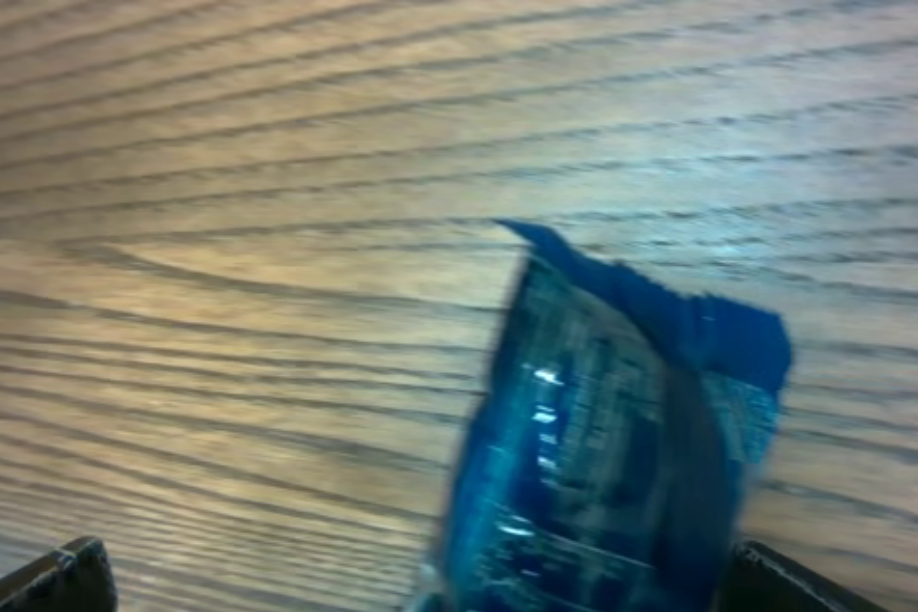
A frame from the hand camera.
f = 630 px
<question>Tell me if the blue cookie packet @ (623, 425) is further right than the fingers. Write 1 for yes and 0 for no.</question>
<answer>1</answer>
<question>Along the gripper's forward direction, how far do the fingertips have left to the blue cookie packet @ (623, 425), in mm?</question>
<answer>approximately 6 mm</answer>
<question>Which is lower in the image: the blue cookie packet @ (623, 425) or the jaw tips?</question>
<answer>the jaw tips</answer>
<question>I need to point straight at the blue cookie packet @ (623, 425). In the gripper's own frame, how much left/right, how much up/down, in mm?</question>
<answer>right: 30 mm and up: 23 mm</answer>
